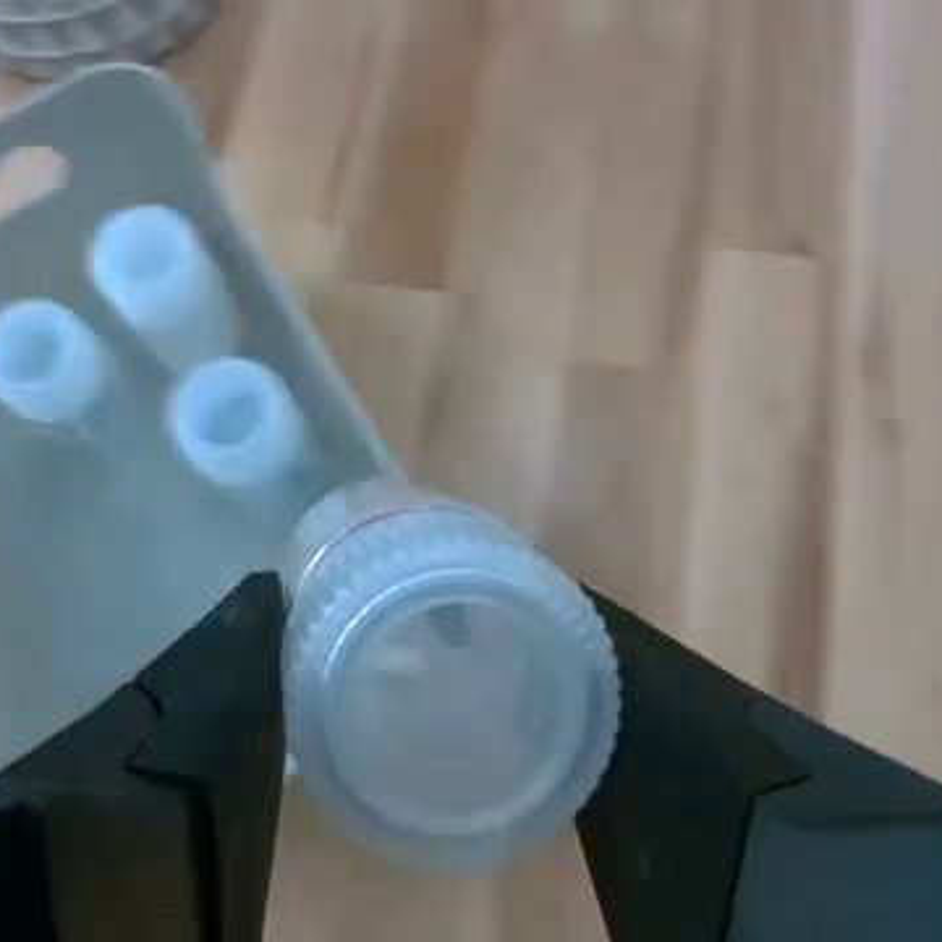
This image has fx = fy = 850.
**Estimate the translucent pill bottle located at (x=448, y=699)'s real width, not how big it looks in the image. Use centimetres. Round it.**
3

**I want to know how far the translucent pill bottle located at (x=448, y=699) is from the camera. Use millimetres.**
86

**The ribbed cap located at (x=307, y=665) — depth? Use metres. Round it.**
0.08

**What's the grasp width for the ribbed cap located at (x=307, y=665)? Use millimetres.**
33

